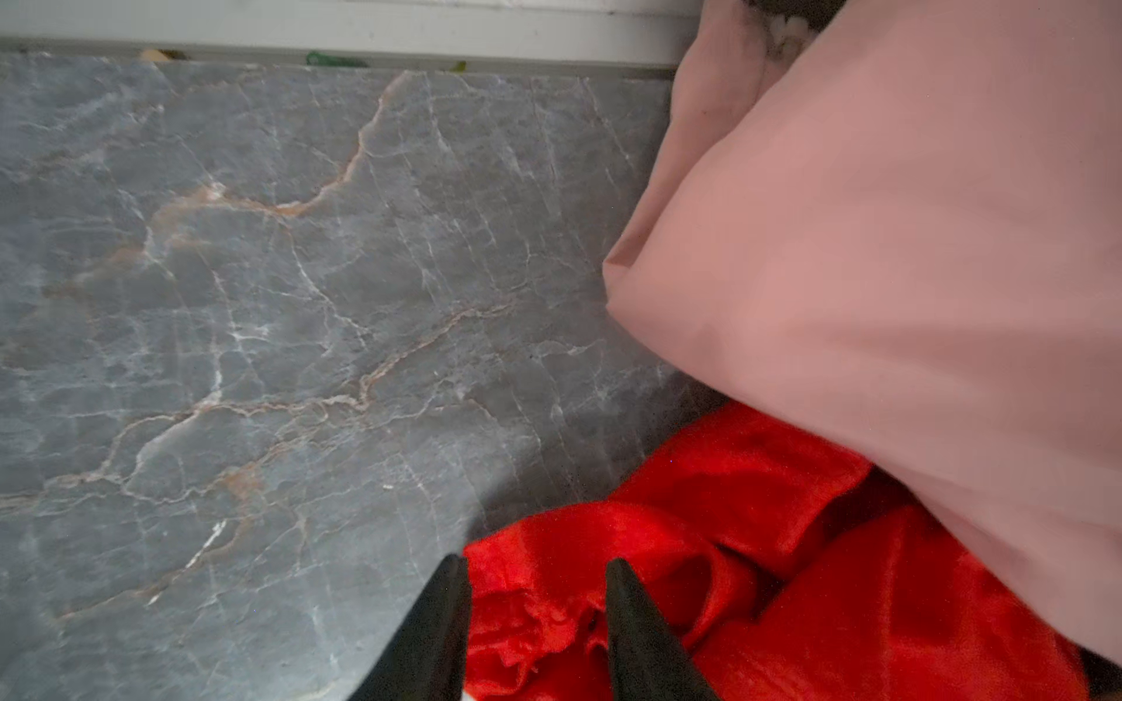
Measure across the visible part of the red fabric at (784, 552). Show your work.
Actual size ≈ 14.3 cm
Endpoints: (465, 552), (966, 552)
Apparent size = 966 - 465 = 501 px
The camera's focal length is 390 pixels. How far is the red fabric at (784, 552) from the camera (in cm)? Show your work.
Depth = focal length × actual size / apparent size = 390 × 14.3 / 501 = 11.1 cm
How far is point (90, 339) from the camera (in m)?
0.13
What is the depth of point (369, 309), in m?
0.14
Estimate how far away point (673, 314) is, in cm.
10.3
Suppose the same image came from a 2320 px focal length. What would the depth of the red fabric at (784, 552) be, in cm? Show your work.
Depth = focal length × actual size / apparent size = 2320 × 14.3 / 501 = 66.2 cm
